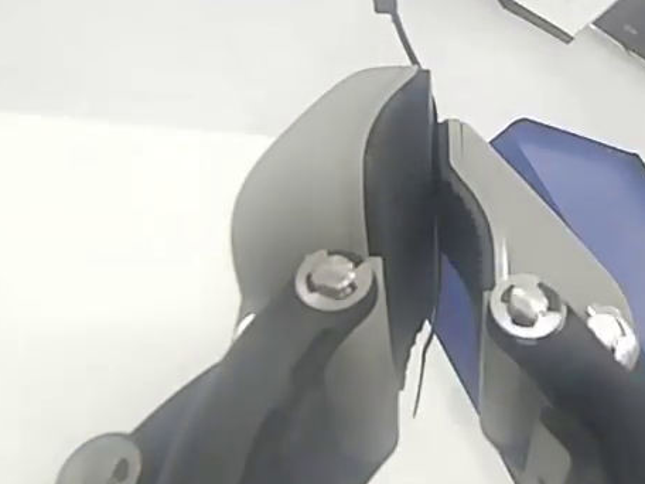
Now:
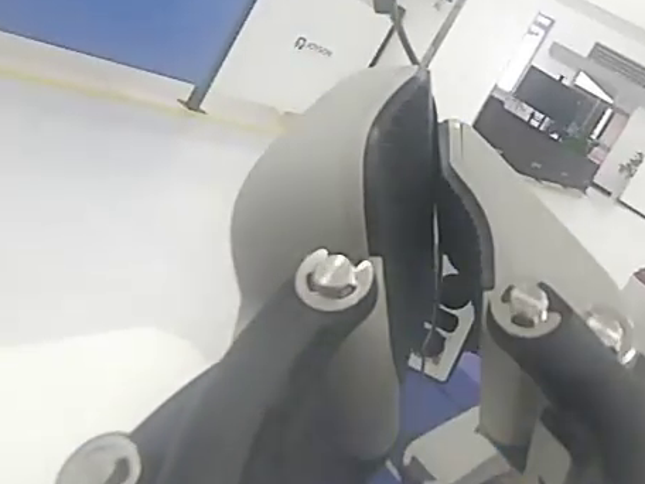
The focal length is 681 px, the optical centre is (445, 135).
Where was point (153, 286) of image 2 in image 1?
[285, 66]
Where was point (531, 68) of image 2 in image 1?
out of view
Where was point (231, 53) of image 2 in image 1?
out of view
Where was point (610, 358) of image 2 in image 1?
on the gripper
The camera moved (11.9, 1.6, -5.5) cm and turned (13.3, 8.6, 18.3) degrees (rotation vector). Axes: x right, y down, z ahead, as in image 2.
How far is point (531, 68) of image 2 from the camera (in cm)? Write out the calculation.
Match in image 1: out of view, so can't triangulate
Estimated depth ≈ 705.2 cm
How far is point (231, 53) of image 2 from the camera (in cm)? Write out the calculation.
Match in image 1: out of view, so can't triangulate
Estimated depth ≈ 403.0 cm
